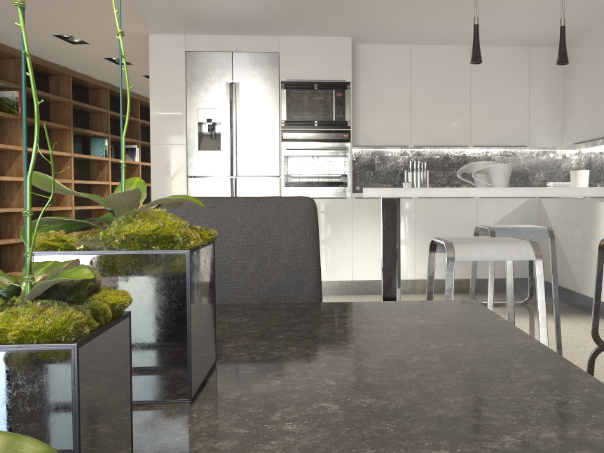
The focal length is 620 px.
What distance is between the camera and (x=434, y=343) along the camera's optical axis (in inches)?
32.9

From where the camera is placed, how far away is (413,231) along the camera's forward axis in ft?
19.5

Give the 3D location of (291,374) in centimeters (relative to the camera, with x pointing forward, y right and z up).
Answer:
(71, -1, -17)

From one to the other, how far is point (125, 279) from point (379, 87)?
228 inches

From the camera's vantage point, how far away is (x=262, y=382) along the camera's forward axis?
26.8 inches

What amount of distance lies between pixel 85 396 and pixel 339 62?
18.9 ft

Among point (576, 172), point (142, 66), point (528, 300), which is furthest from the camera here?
point (142, 66)

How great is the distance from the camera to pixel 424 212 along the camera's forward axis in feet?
19.5

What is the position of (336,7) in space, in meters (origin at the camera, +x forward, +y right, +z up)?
(4.96, 0.28, 1.78)

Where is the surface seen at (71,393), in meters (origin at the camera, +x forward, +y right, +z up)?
(0.39, -0.14, -0.10)

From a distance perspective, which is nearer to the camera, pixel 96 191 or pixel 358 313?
pixel 358 313

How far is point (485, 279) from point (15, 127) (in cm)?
511

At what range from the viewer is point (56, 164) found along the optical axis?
25.3ft

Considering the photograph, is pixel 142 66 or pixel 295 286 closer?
pixel 295 286

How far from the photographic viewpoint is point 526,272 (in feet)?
19.5

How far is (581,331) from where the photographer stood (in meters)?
4.21

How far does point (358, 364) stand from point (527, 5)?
15.8ft

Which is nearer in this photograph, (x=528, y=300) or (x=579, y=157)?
(x=528, y=300)

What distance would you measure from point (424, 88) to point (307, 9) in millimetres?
1653

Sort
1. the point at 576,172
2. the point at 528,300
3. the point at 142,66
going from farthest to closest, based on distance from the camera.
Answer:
the point at 142,66, the point at 576,172, the point at 528,300

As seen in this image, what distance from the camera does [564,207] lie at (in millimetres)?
5234

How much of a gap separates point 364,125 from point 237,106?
1262 mm

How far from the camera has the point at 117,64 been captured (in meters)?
7.32
